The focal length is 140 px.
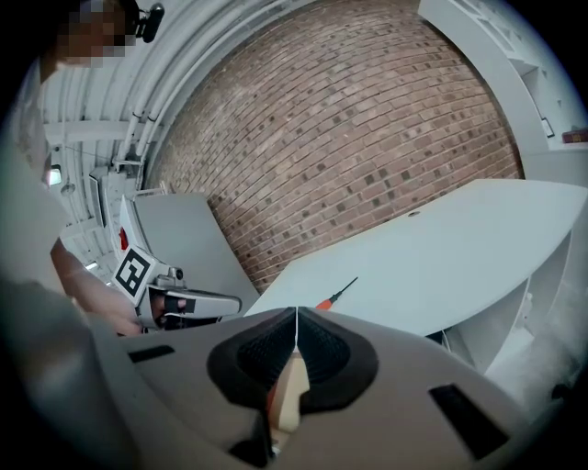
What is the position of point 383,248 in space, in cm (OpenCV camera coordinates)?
(30.4, 3.5, 43.4)

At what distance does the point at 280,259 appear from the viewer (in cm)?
92.5

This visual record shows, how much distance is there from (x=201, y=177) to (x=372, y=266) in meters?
1.30

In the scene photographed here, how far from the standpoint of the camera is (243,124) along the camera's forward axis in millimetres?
730

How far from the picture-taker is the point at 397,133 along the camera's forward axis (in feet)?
1.63

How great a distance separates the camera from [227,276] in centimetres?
85.3

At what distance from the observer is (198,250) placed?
29.59 inches

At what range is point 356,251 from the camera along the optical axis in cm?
52.5

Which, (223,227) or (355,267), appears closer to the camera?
(355,267)

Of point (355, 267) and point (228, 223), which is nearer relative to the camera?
point (355, 267)

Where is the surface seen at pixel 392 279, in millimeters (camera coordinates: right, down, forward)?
(226, 97, 279)

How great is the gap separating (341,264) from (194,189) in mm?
1302

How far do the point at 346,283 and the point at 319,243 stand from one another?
1.438 feet

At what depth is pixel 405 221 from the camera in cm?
51.0

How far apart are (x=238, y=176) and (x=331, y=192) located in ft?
2.02

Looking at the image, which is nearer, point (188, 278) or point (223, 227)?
point (188, 278)

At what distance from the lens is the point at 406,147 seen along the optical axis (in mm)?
502

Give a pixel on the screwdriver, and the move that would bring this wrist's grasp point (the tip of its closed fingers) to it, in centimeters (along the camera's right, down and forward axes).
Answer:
(336, 296), offset (10.9, 9.1, 21.8)
